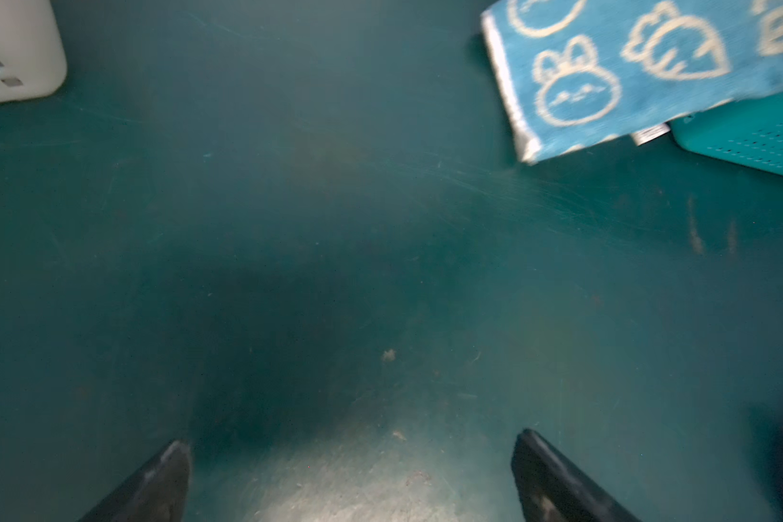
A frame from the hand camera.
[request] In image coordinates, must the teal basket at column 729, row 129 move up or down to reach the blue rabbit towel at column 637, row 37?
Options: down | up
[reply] up
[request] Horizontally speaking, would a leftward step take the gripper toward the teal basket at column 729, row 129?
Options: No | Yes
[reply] No
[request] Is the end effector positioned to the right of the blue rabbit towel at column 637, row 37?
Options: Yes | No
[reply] No
